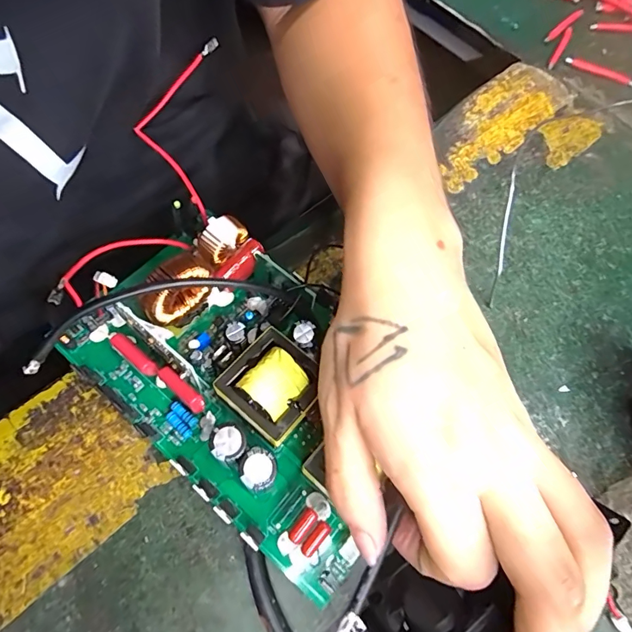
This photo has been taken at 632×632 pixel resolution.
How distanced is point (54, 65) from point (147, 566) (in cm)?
24.2

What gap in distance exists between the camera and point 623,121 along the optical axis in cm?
35.1

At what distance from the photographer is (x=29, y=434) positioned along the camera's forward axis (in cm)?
24.1

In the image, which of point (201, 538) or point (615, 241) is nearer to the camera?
point (201, 538)

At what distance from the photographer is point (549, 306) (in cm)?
28.4

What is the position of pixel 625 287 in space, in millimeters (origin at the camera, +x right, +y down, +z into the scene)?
(206, -19, 291)

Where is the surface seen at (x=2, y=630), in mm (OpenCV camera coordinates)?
(-149, 149, 207)

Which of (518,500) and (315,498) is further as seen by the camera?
(315,498)

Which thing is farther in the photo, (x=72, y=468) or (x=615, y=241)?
(x=615, y=241)

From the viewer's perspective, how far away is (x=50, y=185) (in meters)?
0.235

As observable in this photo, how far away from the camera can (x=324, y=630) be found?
0.212m

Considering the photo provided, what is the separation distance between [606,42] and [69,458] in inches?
21.19

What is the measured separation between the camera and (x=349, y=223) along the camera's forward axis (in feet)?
0.633

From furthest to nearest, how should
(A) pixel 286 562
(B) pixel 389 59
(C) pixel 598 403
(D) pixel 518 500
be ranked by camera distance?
(C) pixel 598 403, (B) pixel 389 59, (A) pixel 286 562, (D) pixel 518 500

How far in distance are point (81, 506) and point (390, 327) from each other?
190 mm

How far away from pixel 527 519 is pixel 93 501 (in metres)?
0.209

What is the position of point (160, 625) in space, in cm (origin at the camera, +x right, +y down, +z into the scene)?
(-7.5, 14.9, 20.9)

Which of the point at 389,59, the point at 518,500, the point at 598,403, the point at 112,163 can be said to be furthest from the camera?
the point at 112,163

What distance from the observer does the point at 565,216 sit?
312 millimetres

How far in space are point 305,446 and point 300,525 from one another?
44mm

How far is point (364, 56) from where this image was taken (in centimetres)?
23.0

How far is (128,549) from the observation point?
0.222 meters

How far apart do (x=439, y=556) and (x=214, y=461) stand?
0.123 metres
